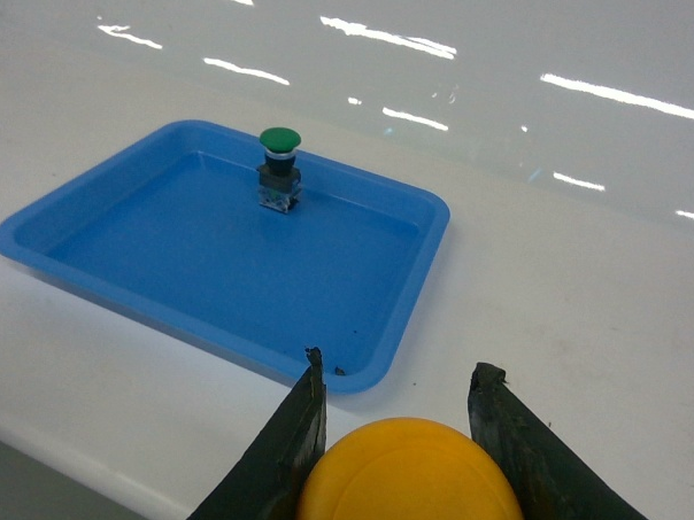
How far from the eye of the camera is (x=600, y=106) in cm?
54.5

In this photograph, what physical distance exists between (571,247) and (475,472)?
47.8cm

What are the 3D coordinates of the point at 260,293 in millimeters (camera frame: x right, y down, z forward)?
(-72, 28, 381)

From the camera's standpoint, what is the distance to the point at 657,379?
369 mm

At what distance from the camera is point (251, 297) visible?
1.233ft

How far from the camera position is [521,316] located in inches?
15.91

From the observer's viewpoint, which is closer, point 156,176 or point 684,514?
point 684,514

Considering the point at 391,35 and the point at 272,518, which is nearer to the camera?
the point at 272,518

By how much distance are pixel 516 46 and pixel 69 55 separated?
2.103 ft

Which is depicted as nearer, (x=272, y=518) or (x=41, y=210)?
(x=272, y=518)

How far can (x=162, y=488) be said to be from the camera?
26.5 cm

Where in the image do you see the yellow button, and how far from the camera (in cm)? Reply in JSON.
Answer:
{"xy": [410, 484], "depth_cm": 6.7}

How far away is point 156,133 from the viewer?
0.50m

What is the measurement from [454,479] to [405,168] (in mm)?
530

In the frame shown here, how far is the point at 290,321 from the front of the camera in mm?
361

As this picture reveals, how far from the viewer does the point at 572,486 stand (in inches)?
2.54

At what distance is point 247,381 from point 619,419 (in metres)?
0.28

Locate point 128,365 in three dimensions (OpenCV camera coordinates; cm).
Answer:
(-15.3, 7.4, 32.1)
